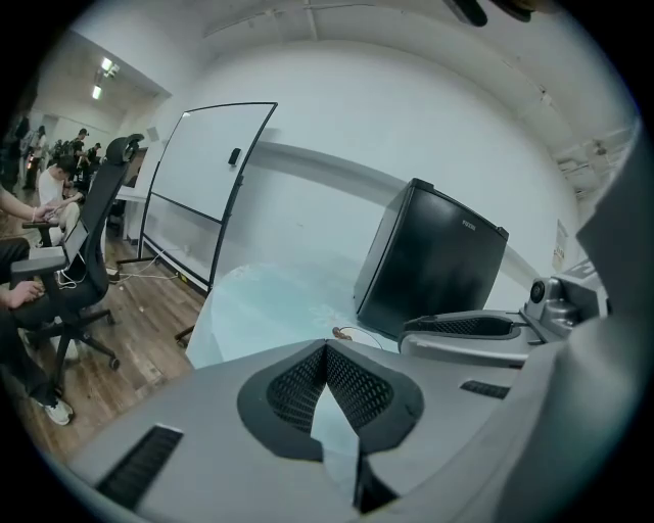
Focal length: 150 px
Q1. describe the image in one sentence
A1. A fisheye view past a grey gripper shows a black boxy appliance on a pale table against a white wall, with a framed whiteboard, an office chair and several people off to the left.

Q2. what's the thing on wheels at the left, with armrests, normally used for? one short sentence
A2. It's used for sitting on, usually at a desk.

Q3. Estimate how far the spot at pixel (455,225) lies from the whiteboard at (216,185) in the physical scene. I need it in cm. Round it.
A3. I get 124 centimeters.

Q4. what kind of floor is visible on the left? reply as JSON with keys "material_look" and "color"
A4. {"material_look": "wood planks", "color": "brown"}

